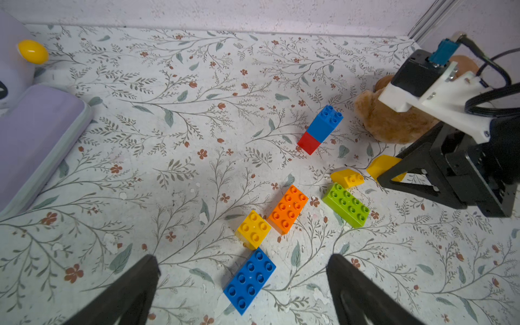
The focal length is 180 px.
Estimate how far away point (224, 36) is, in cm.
43.5
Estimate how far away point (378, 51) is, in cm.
50.5
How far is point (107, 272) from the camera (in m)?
0.215
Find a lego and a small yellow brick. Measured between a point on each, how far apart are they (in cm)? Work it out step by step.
Lego: at (338, 199), depth ≈ 27.3 cm
Small yellow brick: at (253, 229), depth ≈ 22.3 cm
Offset in the image plane ≈ 13.2 cm
Depth offset = 27.3 - 22.3 = 5.0 cm
Total distance = √(offset in the image plane² + depth offset²) = √(13.2² + 5.0²) = 14.1 cm
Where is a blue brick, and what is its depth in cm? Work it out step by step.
Position in the image: (242, 289)
Edges: (237, 272), (260, 289)
Size in pixels = √((260 - 237)² + (289 - 272)²) = 29 px
Physical size ≈ 3.3 cm
Distance = focal length · physical size / size in pixels = 180 · 3.3 / 29 = 20.5 cm
